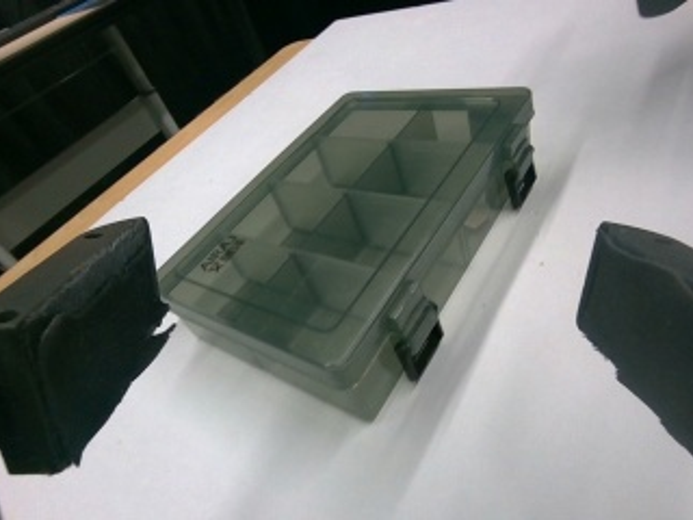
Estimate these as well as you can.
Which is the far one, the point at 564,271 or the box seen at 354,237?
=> The box seen at 354,237.
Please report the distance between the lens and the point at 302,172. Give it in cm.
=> 31.1 cm, roughly.
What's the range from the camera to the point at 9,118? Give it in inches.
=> Depth: 62.8 in.
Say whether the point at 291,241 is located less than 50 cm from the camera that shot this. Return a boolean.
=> true
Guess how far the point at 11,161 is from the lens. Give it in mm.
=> Close to 1637 mm.
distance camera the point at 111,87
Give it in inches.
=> The camera is 70.2 in from the point at 111,87.
